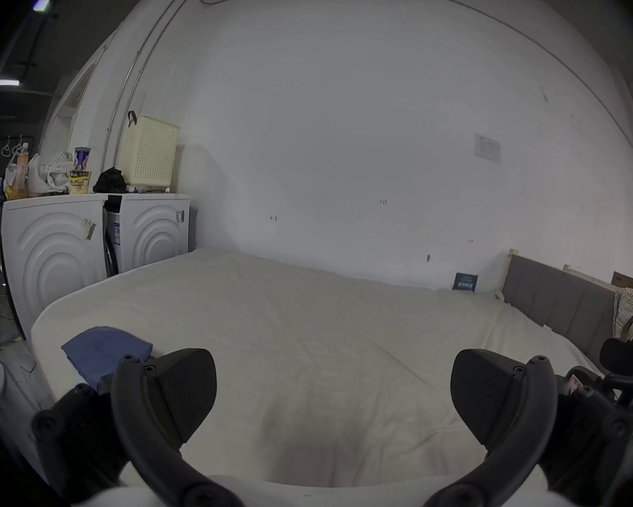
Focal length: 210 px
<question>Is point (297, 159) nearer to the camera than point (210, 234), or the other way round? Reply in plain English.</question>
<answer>Point (297, 159) is the nearer one.</answer>
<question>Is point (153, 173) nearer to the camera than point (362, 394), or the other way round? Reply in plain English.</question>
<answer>Point (362, 394) is the nearer one.</answer>
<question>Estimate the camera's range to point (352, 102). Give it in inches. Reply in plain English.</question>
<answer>Roughly 42.1in.</answer>
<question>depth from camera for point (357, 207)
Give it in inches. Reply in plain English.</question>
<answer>It's roughly 46.7in from the lens.</answer>
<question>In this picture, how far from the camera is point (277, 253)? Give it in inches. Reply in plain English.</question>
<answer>That's 52.1in.</answer>
